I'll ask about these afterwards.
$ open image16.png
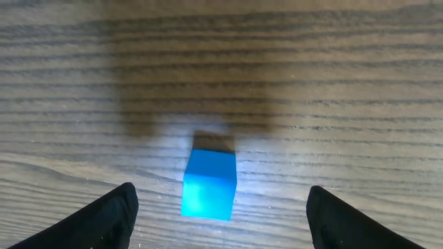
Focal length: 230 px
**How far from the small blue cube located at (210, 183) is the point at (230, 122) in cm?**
3.7

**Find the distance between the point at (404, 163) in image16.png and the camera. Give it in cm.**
13.6

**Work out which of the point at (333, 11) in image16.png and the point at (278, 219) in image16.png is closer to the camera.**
point at (333, 11) in image16.png

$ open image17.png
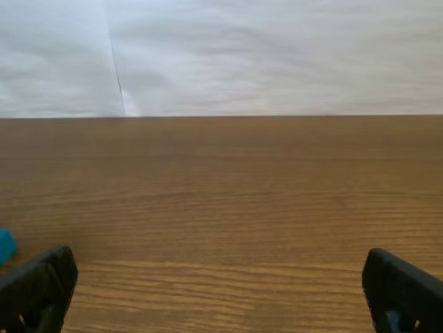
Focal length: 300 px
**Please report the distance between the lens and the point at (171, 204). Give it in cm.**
39.5

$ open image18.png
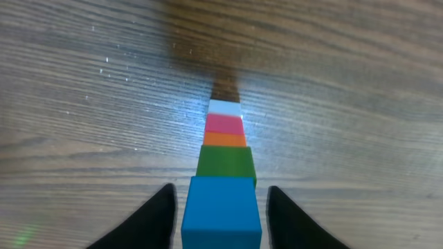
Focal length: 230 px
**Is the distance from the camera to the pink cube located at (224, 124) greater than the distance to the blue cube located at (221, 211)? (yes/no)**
Yes.

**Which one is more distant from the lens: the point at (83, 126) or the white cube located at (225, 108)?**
point at (83, 126)

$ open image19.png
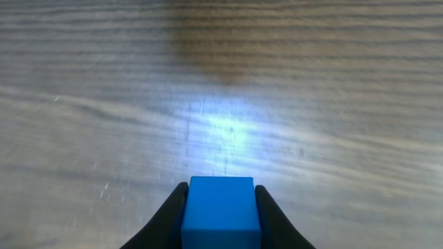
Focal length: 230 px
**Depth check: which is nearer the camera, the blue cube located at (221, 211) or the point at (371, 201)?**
blue cube located at (221, 211)

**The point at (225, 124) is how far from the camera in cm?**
18.8

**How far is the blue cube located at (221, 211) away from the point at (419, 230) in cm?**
25.3

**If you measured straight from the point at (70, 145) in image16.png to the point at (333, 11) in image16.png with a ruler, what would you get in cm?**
16.1

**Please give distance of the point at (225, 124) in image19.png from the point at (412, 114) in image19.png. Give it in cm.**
15.3

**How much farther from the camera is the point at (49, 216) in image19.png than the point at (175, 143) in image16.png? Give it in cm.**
9.6

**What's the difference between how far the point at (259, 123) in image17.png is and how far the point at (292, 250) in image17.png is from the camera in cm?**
27.9

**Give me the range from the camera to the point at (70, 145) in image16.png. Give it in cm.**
13.5

